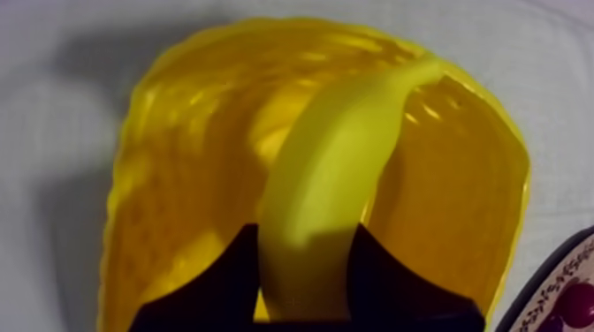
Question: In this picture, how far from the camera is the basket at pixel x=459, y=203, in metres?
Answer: about 0.190m

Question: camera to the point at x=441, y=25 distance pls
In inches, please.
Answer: about 10.3in

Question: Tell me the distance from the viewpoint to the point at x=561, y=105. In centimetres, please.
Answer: about 27.2cm

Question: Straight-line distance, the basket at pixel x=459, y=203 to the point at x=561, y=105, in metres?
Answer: about 0.215m

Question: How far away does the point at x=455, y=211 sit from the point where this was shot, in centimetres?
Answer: about 19.2cm

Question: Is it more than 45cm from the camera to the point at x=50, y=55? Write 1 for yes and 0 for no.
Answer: 0

